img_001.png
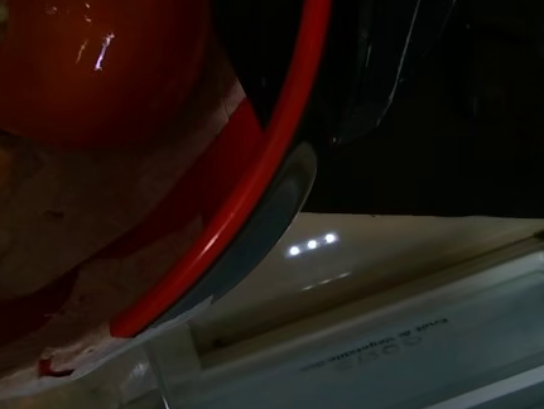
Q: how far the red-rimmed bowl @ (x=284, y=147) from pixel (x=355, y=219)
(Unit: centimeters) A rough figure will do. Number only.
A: 63
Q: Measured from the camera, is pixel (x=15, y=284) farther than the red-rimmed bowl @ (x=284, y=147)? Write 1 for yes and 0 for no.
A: 1
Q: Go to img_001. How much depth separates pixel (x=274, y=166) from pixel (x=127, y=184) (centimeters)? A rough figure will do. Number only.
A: 7
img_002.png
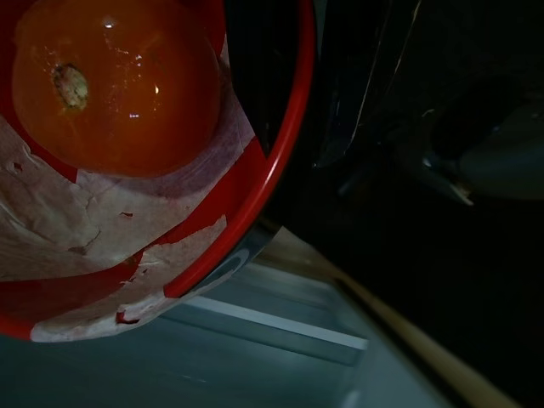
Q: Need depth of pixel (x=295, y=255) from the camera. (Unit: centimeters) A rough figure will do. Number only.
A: 66
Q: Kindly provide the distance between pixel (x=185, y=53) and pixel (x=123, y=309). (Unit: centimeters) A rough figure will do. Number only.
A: 6
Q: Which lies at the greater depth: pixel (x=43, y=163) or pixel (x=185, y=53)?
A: pixel (x=43, y=163)
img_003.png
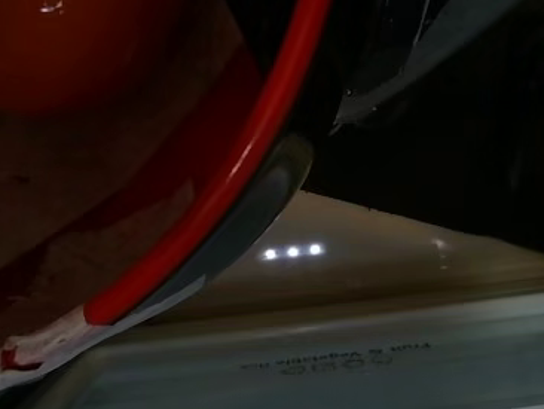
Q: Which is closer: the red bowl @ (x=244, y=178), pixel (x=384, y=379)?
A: red bowl @ (x=244, y=178)
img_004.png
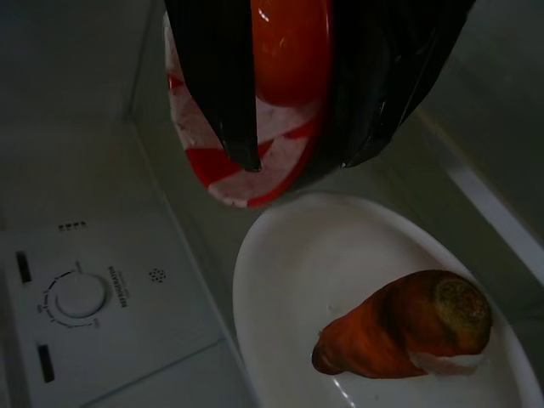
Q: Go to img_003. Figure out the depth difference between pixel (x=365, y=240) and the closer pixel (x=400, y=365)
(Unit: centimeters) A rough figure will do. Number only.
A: 16
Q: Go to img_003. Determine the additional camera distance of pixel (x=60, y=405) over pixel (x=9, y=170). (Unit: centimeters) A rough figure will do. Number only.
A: 33
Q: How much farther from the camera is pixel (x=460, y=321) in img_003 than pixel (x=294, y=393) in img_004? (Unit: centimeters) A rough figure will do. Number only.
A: 38
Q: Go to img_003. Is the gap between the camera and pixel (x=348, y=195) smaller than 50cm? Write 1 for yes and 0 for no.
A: 0
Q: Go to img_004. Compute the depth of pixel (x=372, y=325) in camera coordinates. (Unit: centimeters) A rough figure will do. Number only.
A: 13
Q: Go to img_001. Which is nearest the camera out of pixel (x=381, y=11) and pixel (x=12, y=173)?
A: pixel (x=381, y=11)
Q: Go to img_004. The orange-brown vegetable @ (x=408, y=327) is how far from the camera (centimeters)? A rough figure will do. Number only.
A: 11
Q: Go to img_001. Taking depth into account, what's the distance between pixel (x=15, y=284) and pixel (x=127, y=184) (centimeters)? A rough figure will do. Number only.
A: 4
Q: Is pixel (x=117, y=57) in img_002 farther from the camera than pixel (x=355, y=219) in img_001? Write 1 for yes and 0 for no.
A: 0
